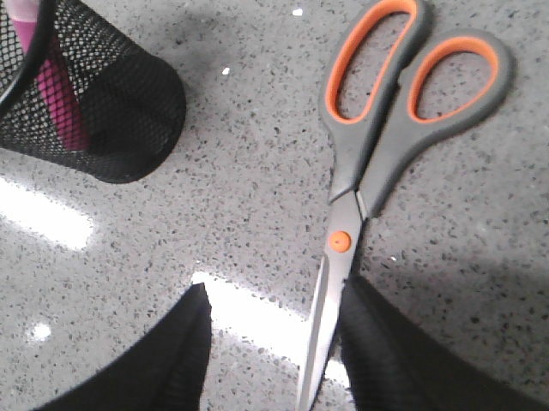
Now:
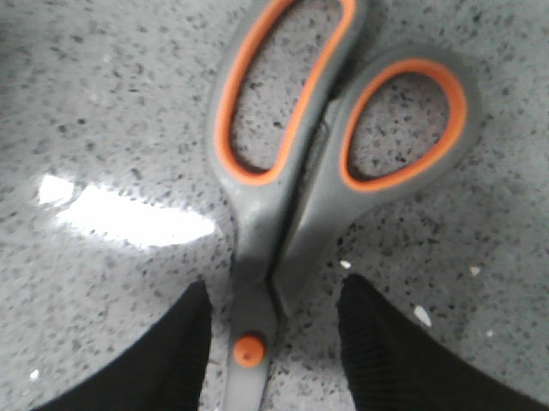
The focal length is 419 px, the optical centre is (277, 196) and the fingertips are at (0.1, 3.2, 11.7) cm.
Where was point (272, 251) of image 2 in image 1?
[359, 170]
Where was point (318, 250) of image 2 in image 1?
[392, 169]
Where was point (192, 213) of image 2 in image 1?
[309, 153]
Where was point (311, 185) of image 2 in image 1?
[388, 122]
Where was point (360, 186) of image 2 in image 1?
[423, 120]
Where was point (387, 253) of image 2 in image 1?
[449, 179]
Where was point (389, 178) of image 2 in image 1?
[445, 116]
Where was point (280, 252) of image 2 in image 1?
[365, 170]
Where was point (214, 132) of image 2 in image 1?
[325, 94]
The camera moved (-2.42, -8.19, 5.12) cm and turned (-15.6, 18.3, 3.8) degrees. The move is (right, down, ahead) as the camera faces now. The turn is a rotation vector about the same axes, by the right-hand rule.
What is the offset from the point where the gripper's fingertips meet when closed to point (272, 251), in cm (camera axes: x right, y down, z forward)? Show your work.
In image 1: (359, 170)
Lens distortion: small
Without the rotation = (359, 170) rotated by (15.6, -18.3, -3.8) degrees = (218, 49)
Parallax in y = 49 − 251 = -202 px
Pixels from centre = 49 − 196 = -147 px
Depth = (focal length × move down − pixels from centre × move ahead) / parallax = (419 × (-8.19) − (-147) × 5.12) / (-202) = (-3431.61 − (-752.64)) / (-202) = -2678.97 / (-202) = 13.3 cm
Right of the camera = (x − centre x) × depth / focal length = (272 − 277) × 13.3 / 419 = -0.2 cm
Down from the camera = (y − centre y) × depth / focal length = (251 − 196) × 13.3 / 419 = 1.7 cm
From the fingertips = (right, down, depth) − fingertips = (-0.2, 1.7, 13.3) − (0.1, 3.2, 11.7) = (-0.3, -1.5, 1.6) cm
Would the fingertips close on that exact spot? no
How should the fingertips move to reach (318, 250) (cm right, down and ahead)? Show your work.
In image 1: (392, 169)
Lens distortion: small
Without the rotation = (392, 169) rotated by (15.6, -18.3, -3.8) degrees = (251, 48)
Parallax in y = 48 − 250 = -202 px
Pixels from centre = 48 − 196 = -148 px
Depth = (focal length × move down − pixels from centre × move ahead) / parallax = (419 × (-8.19) − (-148) × 5.12) / (-202) = (-3431.61 − (-757.76)) / (-202) = -2673.85 / (-202) = 13.2 cm
Right of the camera = (x − centre x) × depth / focal length = (318 − 277) × 13.2 / 419 = 1.3 cm
Down from the camera = (y − centre y) × depth / focal length = (250 − 196) × 13.2 / 419 = 1.7 cm
From the fingertips = (right, down, depth) − fingertips = (1.3, 1.7, 13.2) − (0.1, 3.2, 11.7) = (1.2, -1.5, 1.5) cm
Would the fingertips close on that exact spot? no
